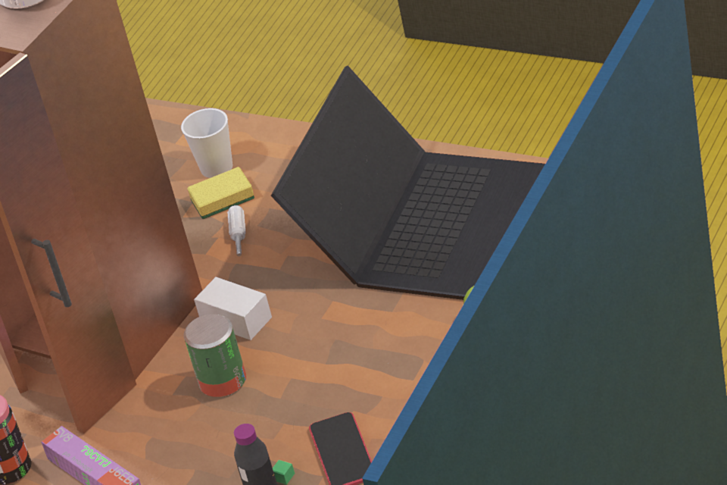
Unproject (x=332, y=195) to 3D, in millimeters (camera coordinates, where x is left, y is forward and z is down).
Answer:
(49, 3729, -73)

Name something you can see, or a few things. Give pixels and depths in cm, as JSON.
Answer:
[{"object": "sponge", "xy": [220, 192], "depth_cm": 390.9}, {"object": "cup", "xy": [209, 141], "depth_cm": 392.6}]

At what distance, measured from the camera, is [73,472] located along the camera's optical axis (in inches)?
137.70

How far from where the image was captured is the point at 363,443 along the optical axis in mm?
3444

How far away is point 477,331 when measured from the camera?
3016 mm

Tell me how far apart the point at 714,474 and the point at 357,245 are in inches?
32.04

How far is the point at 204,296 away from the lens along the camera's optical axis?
3686mm

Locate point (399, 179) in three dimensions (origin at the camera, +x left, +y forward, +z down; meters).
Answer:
(-0.058, 3.856, -0.103)

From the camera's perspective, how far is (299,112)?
17.286 ft

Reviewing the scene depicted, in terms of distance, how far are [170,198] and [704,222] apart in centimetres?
86.5

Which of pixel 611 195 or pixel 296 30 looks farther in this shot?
pixel 296 30

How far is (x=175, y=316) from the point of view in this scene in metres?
3.706

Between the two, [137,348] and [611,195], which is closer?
[611,195]

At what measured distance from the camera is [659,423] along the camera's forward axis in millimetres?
3769

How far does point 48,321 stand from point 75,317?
0.056 metres

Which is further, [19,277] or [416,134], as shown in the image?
[416,134]

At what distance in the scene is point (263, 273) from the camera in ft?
12.404

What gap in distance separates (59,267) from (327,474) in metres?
0.485
